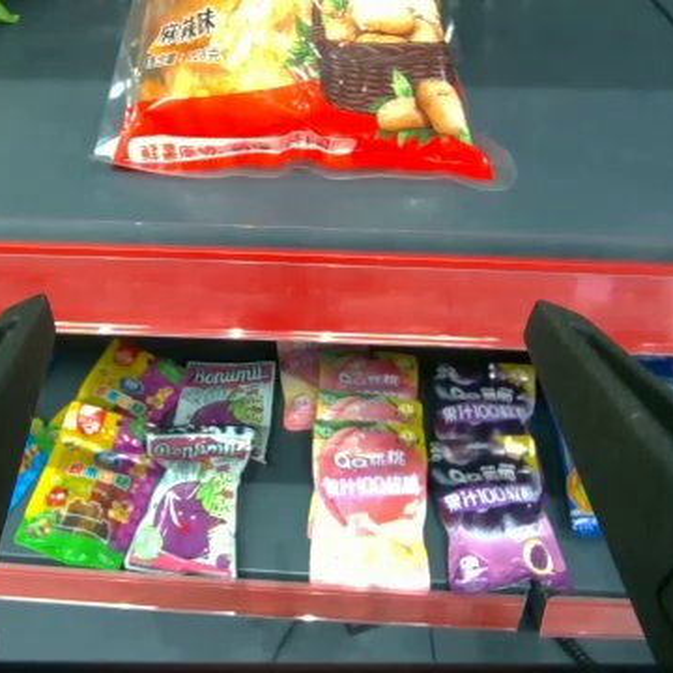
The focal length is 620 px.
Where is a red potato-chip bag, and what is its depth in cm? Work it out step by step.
Position in the image: (262, 85)
Opposite edges: (115, 81), (463, 93)
Size in pixels = √((463 − 115)² + (93 − 81)²) = 348 px
Real size ≈ 16.4 cm
Depth = focal length × real size / size in pixels = 620 × 16.4 / 348 = 29.2 cm
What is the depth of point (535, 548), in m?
0.585
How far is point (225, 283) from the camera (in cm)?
26.4
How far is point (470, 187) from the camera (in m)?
0.284
